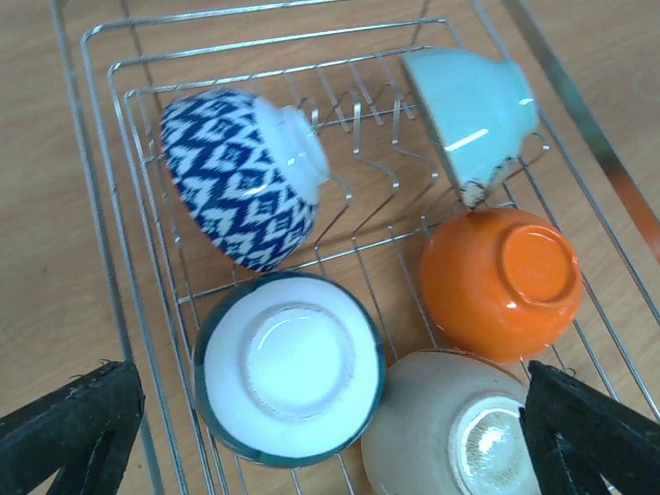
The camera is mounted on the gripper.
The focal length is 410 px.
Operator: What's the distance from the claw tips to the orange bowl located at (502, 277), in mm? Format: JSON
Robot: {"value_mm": 193}
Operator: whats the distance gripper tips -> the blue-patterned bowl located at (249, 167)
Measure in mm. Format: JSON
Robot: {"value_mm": 137}
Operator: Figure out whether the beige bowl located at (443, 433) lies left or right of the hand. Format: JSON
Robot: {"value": "right"}
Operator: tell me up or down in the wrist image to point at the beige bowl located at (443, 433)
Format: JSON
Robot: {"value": "down"}
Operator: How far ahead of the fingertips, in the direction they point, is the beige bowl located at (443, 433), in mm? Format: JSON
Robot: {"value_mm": 73}
